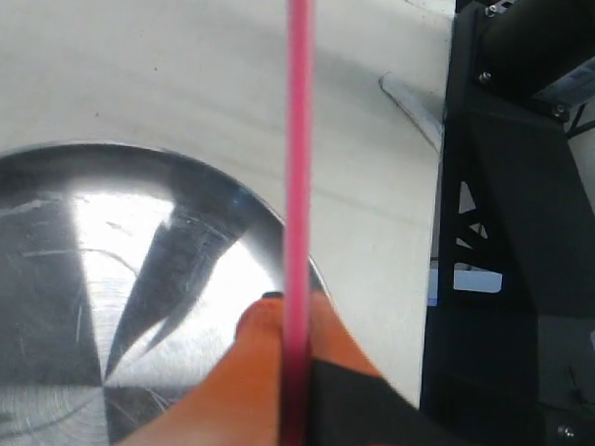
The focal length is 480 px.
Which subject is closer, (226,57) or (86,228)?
(86,228)

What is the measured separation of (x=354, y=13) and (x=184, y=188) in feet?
0.701

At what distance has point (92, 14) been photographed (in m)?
0.312

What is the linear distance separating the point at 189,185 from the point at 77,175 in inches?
2.41

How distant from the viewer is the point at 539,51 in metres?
0.338

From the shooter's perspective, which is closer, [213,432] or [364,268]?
[213,432]

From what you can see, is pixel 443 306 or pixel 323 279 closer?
pixel 323 279

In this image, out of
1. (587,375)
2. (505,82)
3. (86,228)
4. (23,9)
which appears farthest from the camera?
(587,375)

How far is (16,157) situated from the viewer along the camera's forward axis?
250mm

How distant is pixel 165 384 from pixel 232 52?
0.222m

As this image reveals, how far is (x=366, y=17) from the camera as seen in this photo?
0.390 meters

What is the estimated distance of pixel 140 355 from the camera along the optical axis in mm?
259

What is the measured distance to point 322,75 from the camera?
0.358 meters

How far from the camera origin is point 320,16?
374mm

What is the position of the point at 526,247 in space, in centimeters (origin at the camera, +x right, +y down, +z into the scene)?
(19.5, 2.0, 41.8)

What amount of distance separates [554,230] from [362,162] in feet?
0.633

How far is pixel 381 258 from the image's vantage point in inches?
12.79

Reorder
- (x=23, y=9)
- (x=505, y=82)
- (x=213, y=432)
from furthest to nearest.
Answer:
(x=505, y=82)
(x=23, y=9)
(x=213, y=432)

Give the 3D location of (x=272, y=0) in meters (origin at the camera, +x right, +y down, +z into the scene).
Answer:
(-0.020, -0.171, 0.364)

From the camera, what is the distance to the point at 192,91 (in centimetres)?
31.9

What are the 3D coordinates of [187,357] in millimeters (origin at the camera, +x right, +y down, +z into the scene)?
(-59, 72, 266)

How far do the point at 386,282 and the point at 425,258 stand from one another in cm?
3.7

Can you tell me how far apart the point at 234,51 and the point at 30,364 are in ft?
0.761
